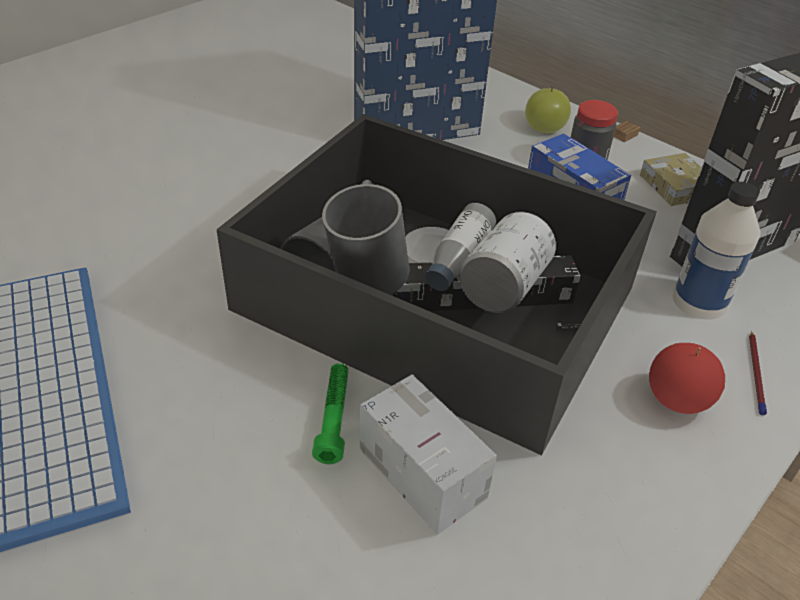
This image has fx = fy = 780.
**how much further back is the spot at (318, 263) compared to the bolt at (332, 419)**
It's 189 millimeters farther away.

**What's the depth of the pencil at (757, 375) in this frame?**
The camera is 868 millimeters from the pencil at (757, 375).

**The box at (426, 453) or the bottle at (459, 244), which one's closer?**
Should be the box.

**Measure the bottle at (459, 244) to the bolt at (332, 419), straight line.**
Just about 252 millimeters.

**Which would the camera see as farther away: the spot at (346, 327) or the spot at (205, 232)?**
I'd go with the spot at (205, 232).

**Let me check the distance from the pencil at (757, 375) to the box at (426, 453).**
Roughly 417 millimeters in a straight line.

